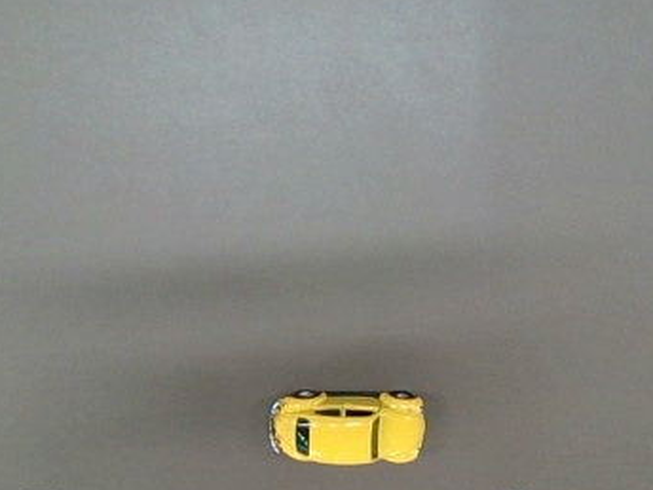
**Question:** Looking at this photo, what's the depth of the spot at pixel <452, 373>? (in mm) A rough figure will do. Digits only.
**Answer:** 533

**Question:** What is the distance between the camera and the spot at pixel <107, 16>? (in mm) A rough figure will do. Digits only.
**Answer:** 488

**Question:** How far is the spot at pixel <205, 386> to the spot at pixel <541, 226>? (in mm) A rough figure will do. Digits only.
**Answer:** 264

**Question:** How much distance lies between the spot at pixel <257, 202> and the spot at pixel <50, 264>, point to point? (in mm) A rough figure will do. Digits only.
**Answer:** 150

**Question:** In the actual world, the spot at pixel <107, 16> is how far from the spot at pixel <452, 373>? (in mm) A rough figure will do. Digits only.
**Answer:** 345

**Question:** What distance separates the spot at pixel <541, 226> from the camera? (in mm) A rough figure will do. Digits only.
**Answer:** 520

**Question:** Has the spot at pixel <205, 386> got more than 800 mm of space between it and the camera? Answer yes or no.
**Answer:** no

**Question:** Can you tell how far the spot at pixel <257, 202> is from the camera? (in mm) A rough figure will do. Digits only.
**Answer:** 511

